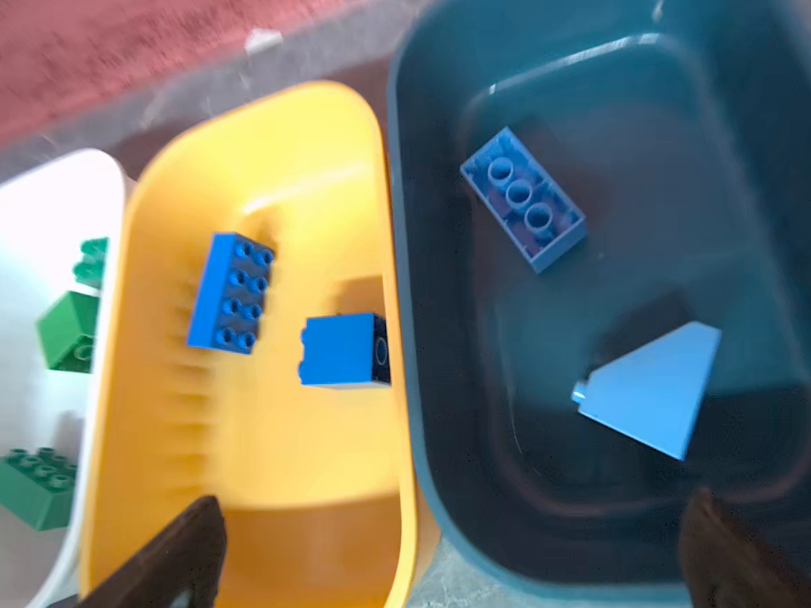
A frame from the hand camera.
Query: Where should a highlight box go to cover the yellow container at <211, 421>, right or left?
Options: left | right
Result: left
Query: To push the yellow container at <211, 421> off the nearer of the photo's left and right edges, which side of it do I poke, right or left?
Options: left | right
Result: right
